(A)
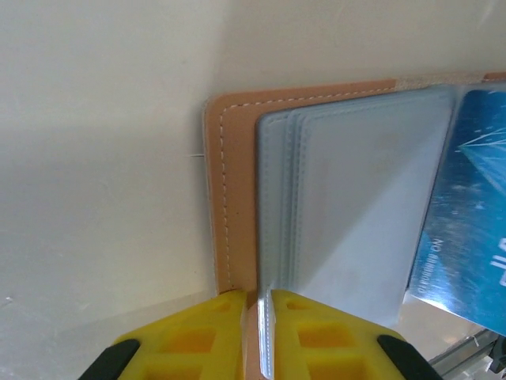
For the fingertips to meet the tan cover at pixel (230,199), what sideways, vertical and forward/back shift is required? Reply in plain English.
In the end effector's own frame, reaching the tan cover at pixel (230,199) takes a move of 0.7 centimetres left, 3.7 centimetres up and 0.2 centimetres back.
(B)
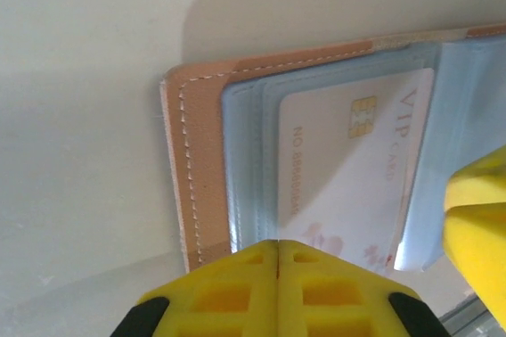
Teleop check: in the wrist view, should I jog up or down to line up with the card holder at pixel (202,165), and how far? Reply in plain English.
In the gripper frame, the vertical correction needed to align with the card holder at pixel (202,165) is 2.9 centimetres up.
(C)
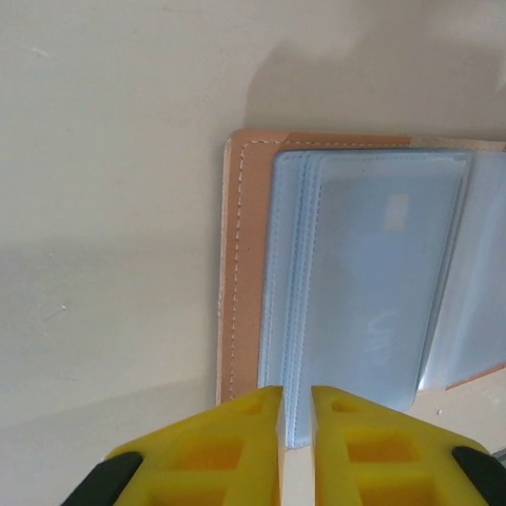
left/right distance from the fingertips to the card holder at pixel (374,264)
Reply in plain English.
Lining my fingers up with the card holder at pixel (374,264) takes a sideways move of 2.3 centimetres right.
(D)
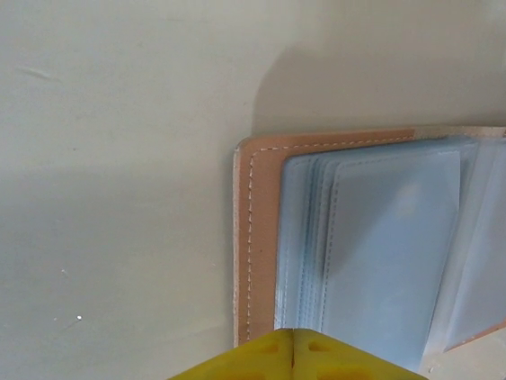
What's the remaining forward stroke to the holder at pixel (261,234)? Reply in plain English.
The approach depth from the fingertips to the holder at pixel (261,234) is about 1.1 centimetres.
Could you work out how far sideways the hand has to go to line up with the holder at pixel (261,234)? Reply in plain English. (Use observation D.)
The left/right displacement of the holder at pixel (261,234) relative to the tool tip is 0.8 centimetres left.
